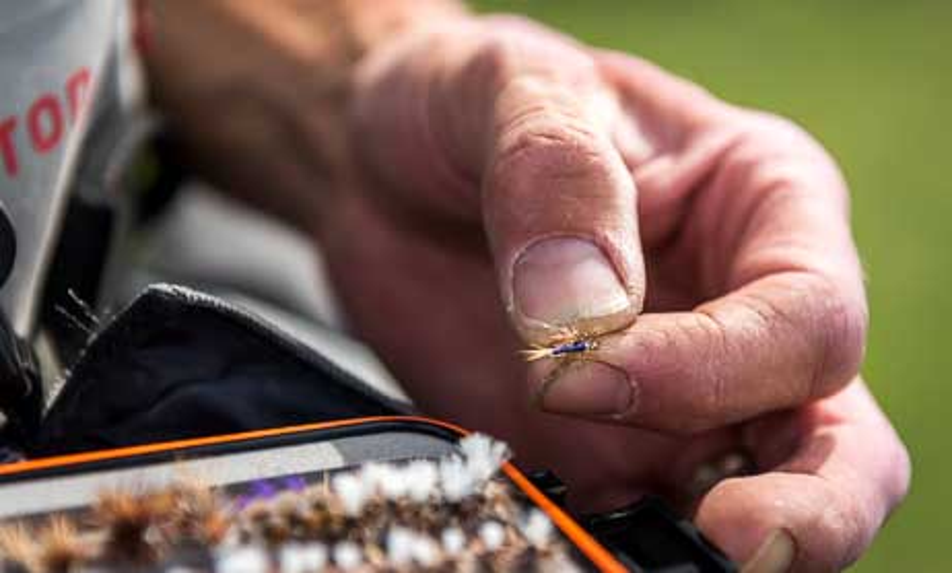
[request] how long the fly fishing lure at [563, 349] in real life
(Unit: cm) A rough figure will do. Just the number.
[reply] 1
